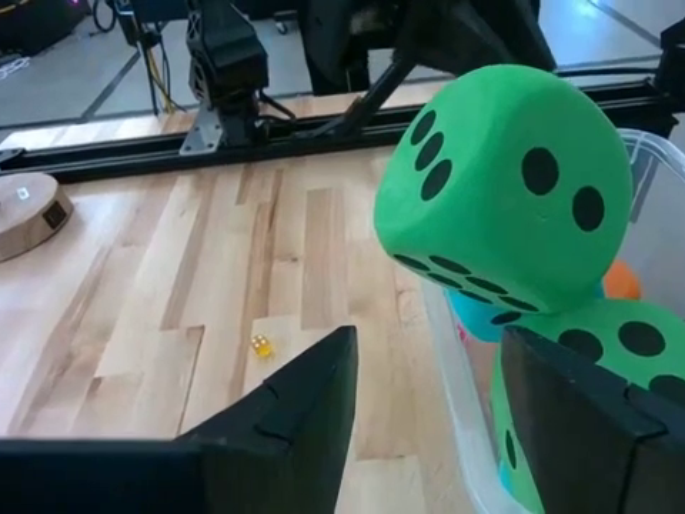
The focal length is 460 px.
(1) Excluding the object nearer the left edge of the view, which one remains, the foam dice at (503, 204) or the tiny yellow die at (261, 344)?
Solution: the foam dice
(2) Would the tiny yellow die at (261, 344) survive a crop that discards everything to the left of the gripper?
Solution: no
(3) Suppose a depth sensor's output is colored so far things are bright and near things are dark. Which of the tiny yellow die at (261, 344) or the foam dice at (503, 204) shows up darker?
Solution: the foam dice
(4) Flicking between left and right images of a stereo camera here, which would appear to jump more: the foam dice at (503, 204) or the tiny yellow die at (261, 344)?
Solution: the foam dice
